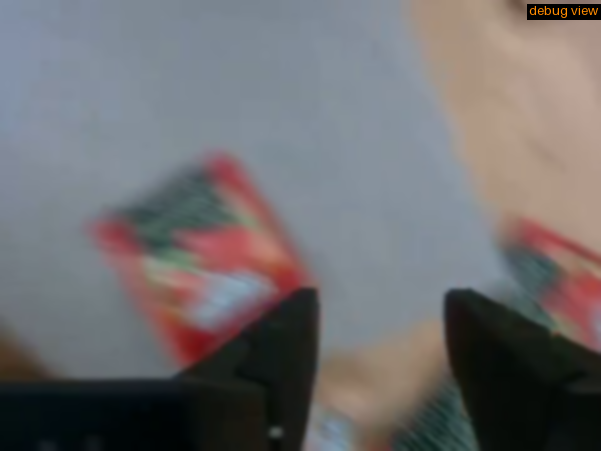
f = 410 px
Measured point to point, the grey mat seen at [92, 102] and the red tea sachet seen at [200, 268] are 3.8 in apart.
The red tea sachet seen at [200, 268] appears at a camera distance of 7.1 in.
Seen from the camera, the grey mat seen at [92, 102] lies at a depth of 7.9 in.
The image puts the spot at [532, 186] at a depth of 7.3 in.
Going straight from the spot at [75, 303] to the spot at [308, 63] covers 6.0 in.
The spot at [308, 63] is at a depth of 7.9 in.
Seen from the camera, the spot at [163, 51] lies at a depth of 8.0 in.
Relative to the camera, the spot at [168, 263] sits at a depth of 7.2 in.
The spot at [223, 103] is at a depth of 7.8 in.
